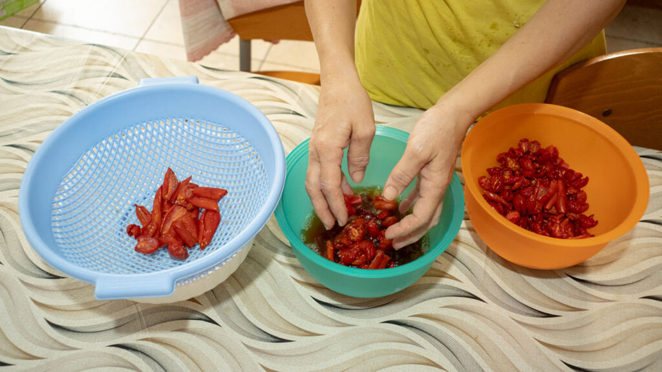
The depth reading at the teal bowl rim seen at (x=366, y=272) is 60.9cm.
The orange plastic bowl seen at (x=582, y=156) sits 75.6cm from the camera.
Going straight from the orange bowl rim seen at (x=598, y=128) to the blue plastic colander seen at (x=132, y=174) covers 58.6cm.
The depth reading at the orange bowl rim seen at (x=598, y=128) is 72.5cm.
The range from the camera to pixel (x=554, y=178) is 74.2cm.
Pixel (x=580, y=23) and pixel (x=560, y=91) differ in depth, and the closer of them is pixel (x=580, y=23).
